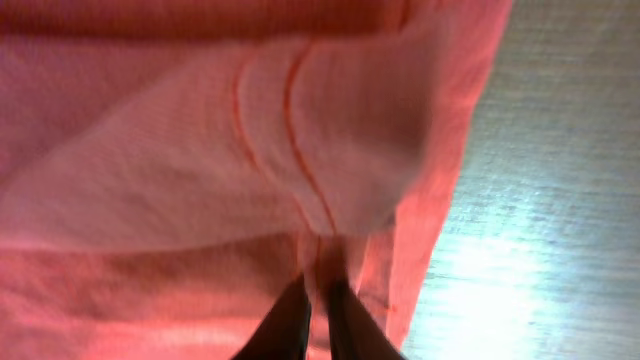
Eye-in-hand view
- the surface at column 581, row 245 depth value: 8.2 cm
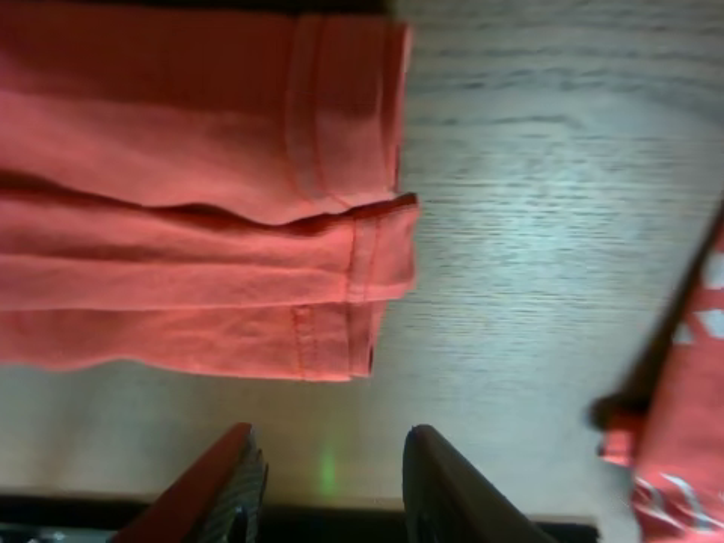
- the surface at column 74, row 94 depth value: 10.7 cm
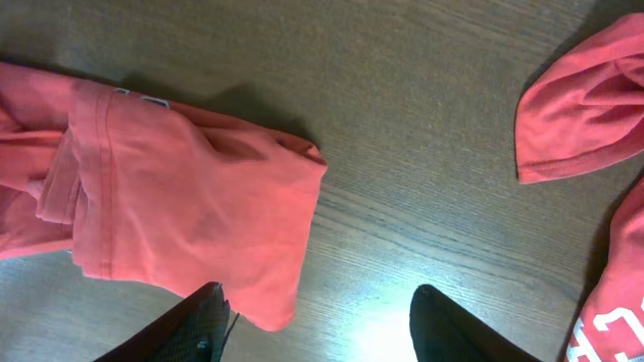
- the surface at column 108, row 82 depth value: 25.4 cm
